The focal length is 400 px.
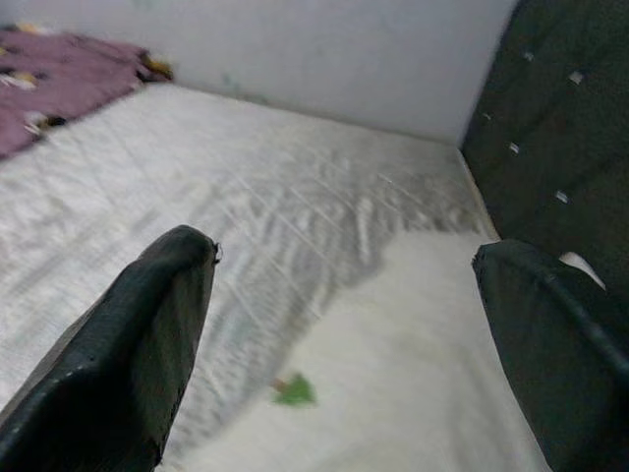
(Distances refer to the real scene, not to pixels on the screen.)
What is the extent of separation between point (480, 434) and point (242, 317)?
37.4cm

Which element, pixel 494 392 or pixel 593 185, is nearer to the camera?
pixel 494 392

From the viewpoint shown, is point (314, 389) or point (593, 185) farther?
point (593, 185)

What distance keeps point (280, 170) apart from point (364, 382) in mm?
728

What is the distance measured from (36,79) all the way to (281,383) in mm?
1262

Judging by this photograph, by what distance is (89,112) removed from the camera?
110.7 cm

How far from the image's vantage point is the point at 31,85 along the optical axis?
115.0 centimetres

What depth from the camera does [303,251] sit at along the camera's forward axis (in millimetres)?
762

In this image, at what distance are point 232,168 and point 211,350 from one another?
54.0 centimetres

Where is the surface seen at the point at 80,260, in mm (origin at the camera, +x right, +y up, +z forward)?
(-376, -44, 649)

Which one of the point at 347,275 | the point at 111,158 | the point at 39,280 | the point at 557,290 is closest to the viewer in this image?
the point at 557,290

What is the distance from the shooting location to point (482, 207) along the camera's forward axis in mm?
1007

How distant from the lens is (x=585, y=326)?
64 millimetres

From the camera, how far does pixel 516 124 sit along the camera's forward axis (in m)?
0.943

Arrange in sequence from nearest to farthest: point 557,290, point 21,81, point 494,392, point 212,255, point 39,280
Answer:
point 557,290, point 212,255, point 494,392, point 39,280, point 21,81

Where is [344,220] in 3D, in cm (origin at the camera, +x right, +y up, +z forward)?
(6.7, 2.6, 87.3)

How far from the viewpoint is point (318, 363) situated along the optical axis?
39.1 cm

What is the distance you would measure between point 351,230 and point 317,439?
21.93 inches

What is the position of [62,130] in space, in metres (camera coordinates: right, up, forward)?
(-0.626, 0.256, 1.005)

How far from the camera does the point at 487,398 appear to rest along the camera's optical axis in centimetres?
34.8

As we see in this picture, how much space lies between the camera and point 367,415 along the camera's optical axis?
0.329 meters

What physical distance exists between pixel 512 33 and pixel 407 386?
3.610 feet

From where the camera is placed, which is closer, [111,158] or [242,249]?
[242,249]
